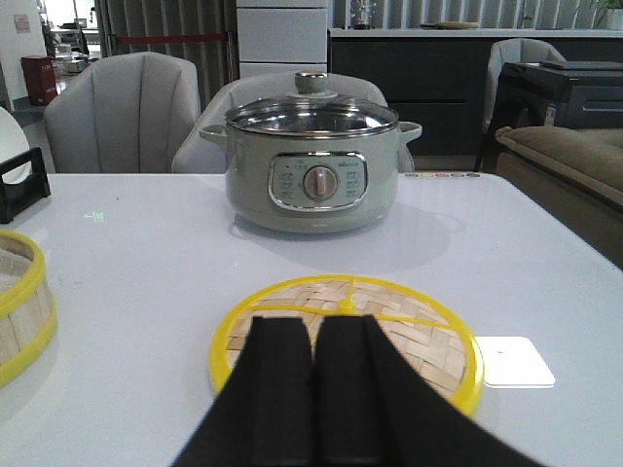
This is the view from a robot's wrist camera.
Given 20 cm, is the spot at pixel (611, 364) nearer the camera than that? True or false?
Answer: False.
Measure the straight-line distance from the spot at pixel (136, 370) to the spot at pixel (473, 303).
Answer: 32.3 cm.
Which of the spot at pixel (570, 116) and the spot at pixel (129, 240) is the camera farther from?
Answer: The spot at pixel (570, 116).
Can you tell if the spot at pixel (531, 441) is closer to the camera than the spot at pixel (136, 370)? True or false?
Answer: True.
what is distance of the spot at pixel (613, 270) to the camera
Answer: 55.3 cm.
The spot at pixel (473, 303) — depth?
Answer: 48.7 cm.
